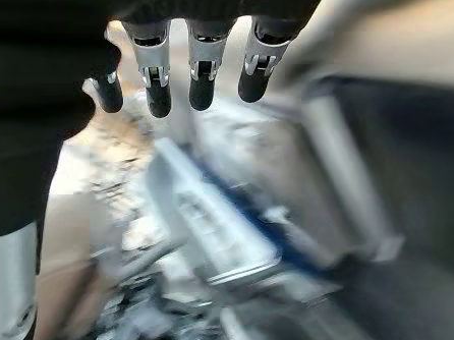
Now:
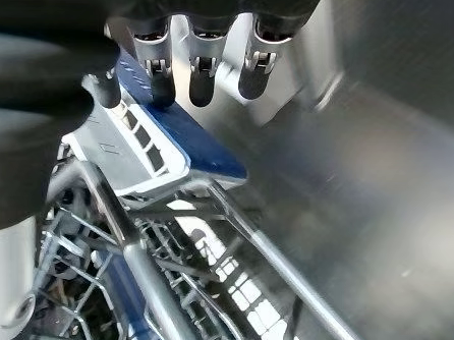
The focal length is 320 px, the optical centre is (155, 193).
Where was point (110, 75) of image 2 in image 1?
on the gripper
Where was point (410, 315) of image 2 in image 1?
out of view
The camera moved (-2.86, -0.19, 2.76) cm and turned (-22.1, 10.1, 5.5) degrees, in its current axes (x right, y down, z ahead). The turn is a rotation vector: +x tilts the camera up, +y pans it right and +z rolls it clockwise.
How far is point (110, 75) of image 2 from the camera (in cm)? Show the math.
Match in image 1: it moves with the camera, so can't triangulate
Depth ≈ 14.5 cm
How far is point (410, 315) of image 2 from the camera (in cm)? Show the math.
Match in image 1: out of view, so can't triangulate
Depth ≈ 28.7 cm
